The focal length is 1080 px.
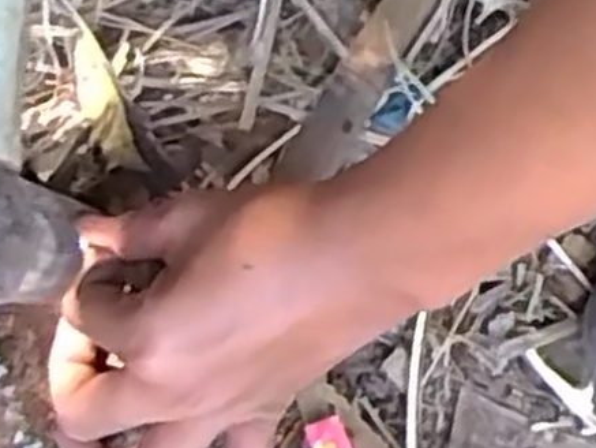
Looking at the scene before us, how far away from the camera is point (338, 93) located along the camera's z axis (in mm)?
433

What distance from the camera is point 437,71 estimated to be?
19.54 inches

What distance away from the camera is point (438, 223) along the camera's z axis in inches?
12.52

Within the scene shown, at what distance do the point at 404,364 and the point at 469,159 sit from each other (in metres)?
0.17

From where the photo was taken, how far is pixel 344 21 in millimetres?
513

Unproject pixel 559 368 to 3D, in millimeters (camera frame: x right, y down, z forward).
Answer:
(111, 61, 456)

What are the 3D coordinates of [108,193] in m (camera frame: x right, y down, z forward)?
(-0.082, -0.014, 0.478)

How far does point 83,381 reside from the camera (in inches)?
15.37

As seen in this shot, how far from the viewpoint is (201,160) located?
19.38 inches

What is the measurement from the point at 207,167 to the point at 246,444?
149 millimetres

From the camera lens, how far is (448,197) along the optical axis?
314 mm

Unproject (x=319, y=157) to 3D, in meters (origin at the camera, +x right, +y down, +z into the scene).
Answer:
(0.009, -0.027, 0.432)

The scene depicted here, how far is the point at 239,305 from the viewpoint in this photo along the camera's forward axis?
1.165 feet

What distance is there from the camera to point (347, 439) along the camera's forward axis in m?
0.45
